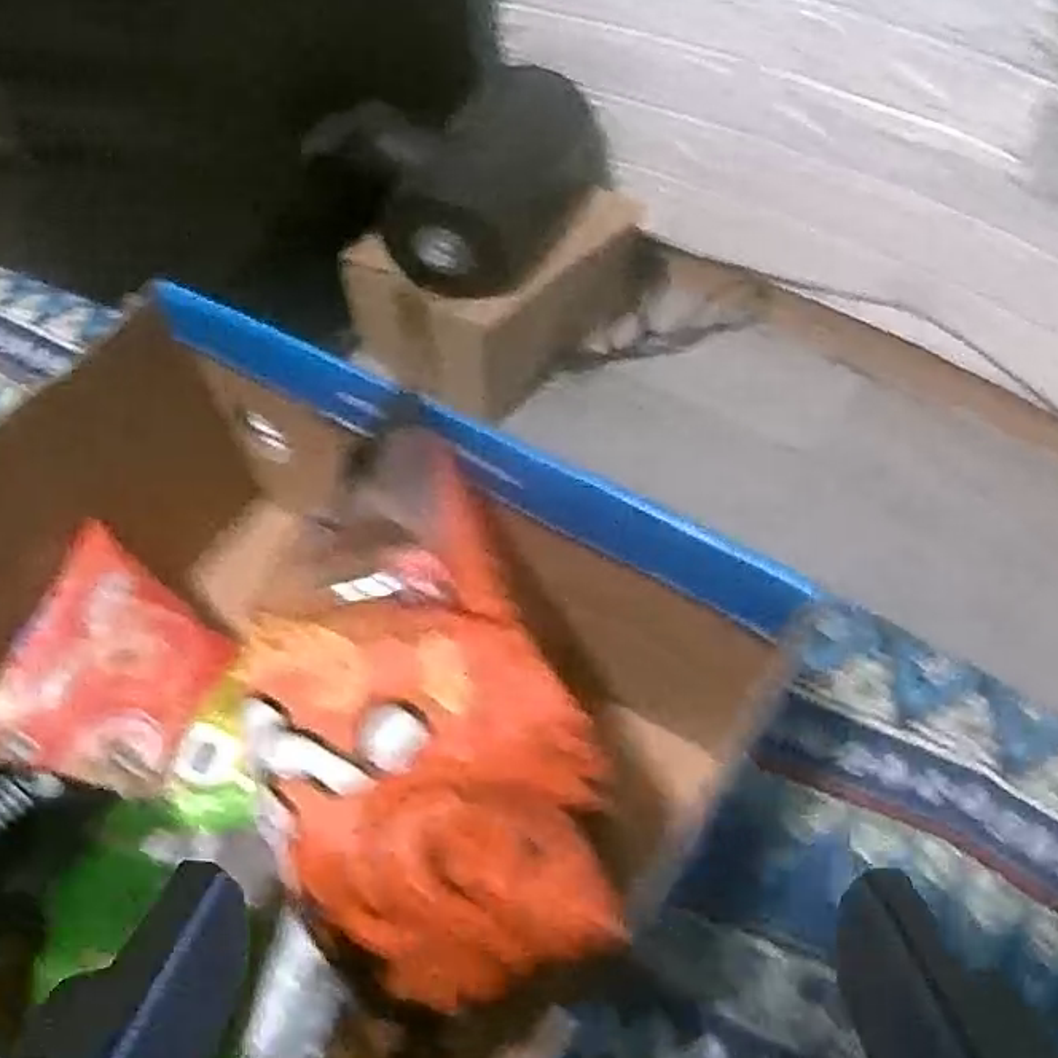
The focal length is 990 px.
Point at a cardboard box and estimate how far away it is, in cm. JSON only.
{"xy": [480, 360], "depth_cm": 80.7}
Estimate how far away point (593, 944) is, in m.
0.17
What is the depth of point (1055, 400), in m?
0.79
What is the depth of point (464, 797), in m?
0.20
